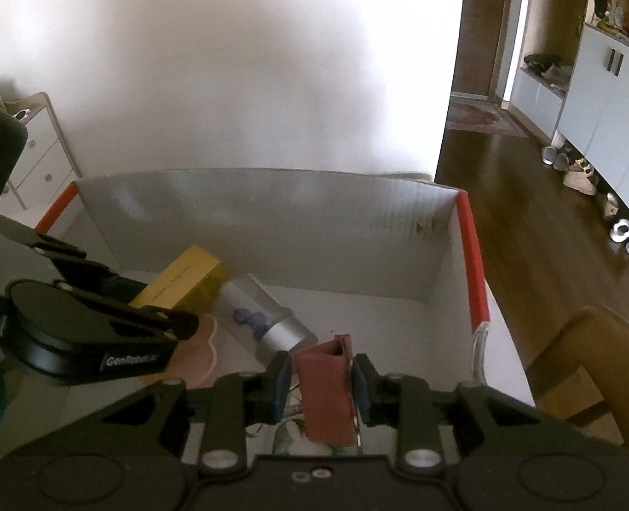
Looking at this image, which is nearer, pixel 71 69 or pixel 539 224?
pixel 71 69

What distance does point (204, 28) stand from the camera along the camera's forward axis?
74.4cm

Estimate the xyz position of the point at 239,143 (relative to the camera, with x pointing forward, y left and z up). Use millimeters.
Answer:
(1030, 236, 357)

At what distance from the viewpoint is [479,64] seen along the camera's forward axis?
214.1cm

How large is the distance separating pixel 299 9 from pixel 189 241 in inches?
31.51

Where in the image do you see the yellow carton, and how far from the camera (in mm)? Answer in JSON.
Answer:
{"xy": [192, 275], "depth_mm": 221}

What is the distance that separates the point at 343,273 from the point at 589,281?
1.49m

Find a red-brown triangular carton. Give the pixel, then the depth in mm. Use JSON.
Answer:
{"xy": [326, 390], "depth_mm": 136}

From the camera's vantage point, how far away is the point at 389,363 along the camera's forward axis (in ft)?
0.74

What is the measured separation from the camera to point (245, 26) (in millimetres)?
754

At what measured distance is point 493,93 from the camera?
89.25 inches

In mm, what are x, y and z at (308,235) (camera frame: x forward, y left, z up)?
(228, 4, 14)

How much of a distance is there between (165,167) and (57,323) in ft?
3.63

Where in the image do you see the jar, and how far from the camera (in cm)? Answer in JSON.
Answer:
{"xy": [275, 321], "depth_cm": 20.8}

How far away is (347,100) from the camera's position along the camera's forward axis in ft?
3.09

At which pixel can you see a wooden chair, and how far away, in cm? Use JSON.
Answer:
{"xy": [606, 358], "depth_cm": 21.4}

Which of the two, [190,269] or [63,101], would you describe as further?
[63,101]

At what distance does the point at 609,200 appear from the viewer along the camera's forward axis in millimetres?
1320

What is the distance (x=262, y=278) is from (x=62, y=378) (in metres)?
0.19

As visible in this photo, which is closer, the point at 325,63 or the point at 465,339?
the point at 465,339

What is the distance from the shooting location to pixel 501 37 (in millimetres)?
1924
